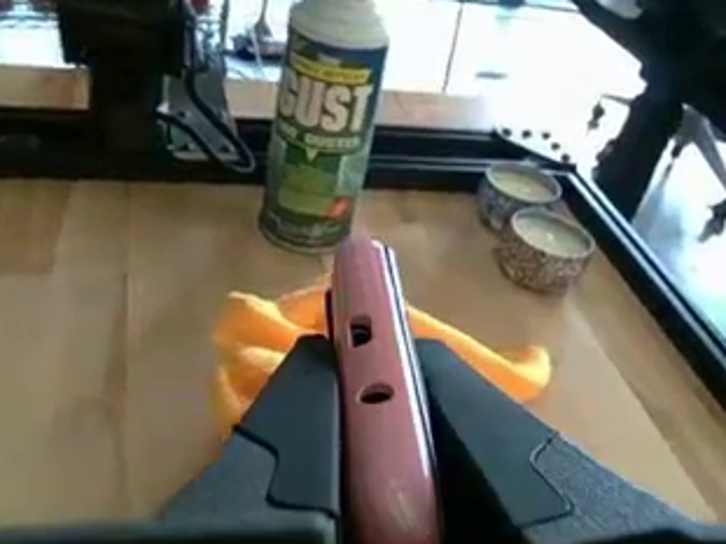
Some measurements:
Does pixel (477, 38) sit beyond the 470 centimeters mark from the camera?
No.
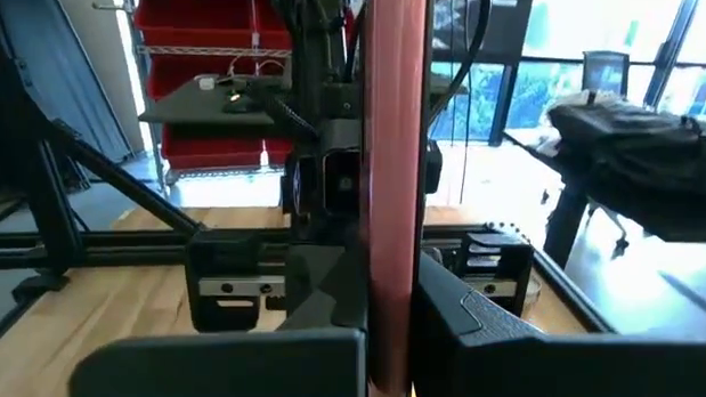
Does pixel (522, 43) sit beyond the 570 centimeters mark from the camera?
No.
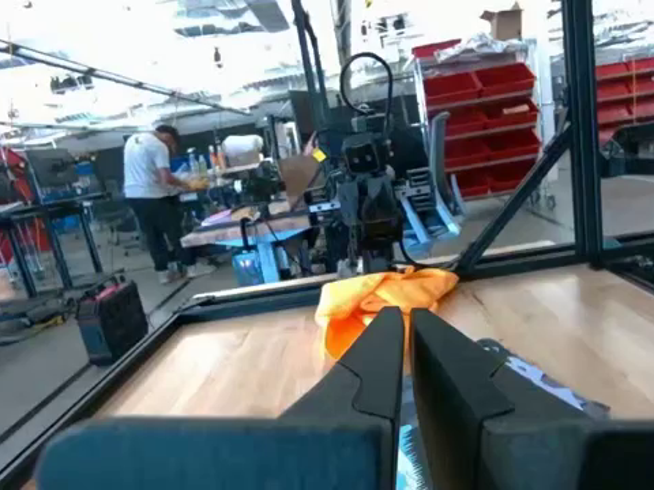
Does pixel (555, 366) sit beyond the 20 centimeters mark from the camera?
Yes.
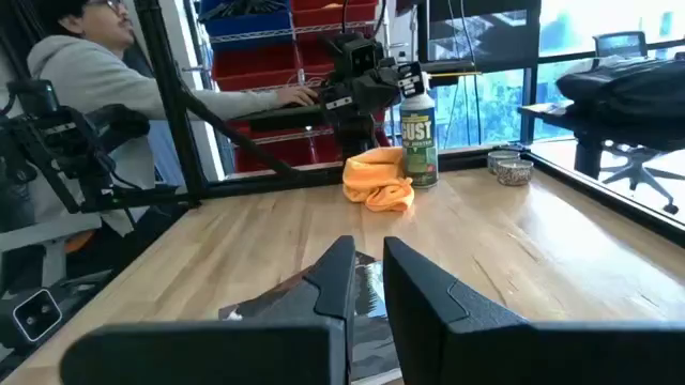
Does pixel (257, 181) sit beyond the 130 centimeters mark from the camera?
No.
